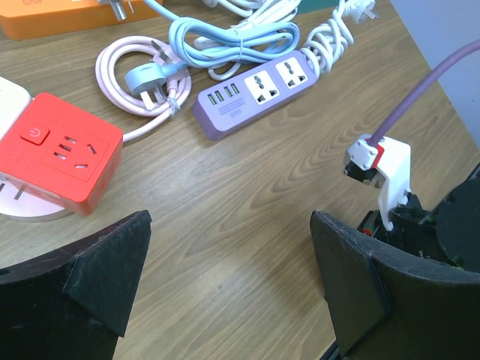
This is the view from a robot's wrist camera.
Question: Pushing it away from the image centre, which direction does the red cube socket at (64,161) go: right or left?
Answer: left

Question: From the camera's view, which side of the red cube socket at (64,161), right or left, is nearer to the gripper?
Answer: right

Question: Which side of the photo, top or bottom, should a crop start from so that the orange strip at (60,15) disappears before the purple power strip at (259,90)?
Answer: top

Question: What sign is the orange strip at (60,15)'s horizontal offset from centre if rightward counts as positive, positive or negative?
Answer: negative

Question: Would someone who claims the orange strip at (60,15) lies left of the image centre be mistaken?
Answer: no

